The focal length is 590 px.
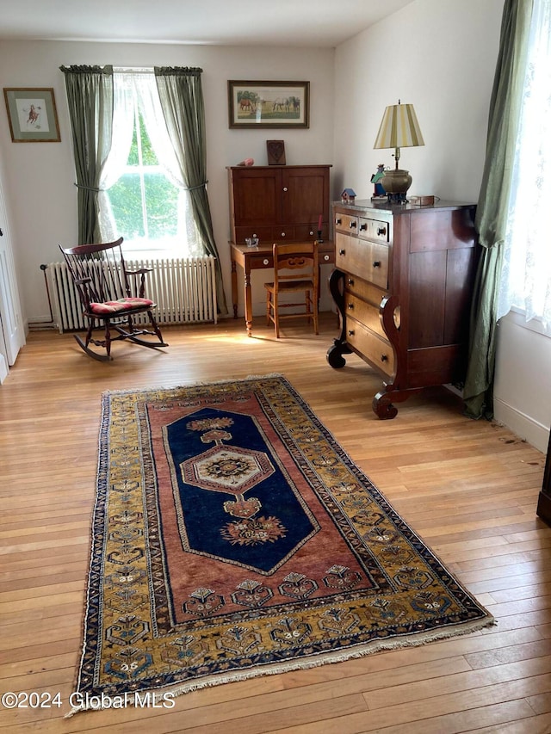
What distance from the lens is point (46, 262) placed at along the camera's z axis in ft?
18.8

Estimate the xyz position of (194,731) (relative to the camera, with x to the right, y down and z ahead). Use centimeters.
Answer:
(-22, 100, 162)

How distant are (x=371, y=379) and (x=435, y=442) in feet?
3.62

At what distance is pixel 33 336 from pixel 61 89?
227cm

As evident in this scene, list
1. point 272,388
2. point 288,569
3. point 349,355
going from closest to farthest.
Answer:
point 288,569
point 272,388
point 349,355

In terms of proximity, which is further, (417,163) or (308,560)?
(417,163)

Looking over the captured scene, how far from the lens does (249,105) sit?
5688mm

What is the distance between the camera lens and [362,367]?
15.1 ft

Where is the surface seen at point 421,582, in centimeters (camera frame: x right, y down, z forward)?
(54, 79, 217)

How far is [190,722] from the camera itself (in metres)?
1.65

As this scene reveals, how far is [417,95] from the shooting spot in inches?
166

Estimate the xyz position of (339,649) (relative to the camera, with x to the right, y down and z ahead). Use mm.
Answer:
(204, 897, 1876)

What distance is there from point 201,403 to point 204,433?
1.57ft

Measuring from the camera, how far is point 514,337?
3.33m

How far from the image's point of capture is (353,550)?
7.78ft

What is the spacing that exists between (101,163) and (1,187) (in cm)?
93

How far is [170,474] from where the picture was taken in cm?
302

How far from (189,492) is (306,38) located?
14.3 ft

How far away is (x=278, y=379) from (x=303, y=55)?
3.41 m

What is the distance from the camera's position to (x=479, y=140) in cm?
349

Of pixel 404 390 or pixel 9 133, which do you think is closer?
pixel 404 390

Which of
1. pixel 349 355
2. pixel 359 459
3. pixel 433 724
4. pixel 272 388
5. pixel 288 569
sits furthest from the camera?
pixel 349 355

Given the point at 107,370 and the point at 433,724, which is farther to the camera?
the point at 107,370
